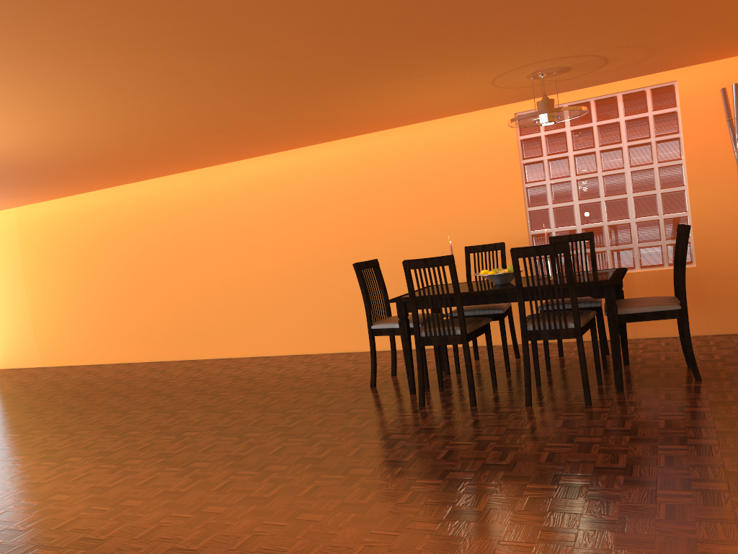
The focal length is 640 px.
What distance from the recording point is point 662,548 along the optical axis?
1.73 metres

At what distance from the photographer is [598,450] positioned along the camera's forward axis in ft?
8.20

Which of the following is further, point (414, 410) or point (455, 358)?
point (455, 358)

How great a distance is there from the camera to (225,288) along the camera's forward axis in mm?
5964

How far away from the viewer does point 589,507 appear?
203cm

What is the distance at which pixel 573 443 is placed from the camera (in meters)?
2.61

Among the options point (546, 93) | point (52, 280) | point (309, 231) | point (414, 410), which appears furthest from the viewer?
point (52, 280)

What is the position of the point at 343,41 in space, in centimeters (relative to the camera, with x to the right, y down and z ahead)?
(-10, -92, 251)

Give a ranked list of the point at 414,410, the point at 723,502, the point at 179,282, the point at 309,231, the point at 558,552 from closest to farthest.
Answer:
the point at 558,552 → the point at 723,502 → the point at 414,410 → the point at 309,231 → the point at 179,282

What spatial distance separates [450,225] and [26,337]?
5.13 meters

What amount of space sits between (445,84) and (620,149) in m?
1.65

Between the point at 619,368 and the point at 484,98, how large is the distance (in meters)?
1.83

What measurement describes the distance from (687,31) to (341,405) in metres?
2.63

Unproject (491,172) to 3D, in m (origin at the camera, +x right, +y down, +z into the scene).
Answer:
(0.93, -0.79, 4.81)

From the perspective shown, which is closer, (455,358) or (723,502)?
(723,502)

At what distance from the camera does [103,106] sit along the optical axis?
9.87 feet

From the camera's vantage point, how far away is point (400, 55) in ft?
9.23

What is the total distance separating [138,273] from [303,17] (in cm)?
477

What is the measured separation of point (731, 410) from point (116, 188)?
18.6 feet

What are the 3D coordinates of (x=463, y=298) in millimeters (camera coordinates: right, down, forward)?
(527, 118, 3557)

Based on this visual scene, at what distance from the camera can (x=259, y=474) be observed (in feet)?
8.97

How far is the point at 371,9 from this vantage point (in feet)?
7.23

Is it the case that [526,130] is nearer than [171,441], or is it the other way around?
[171,441]
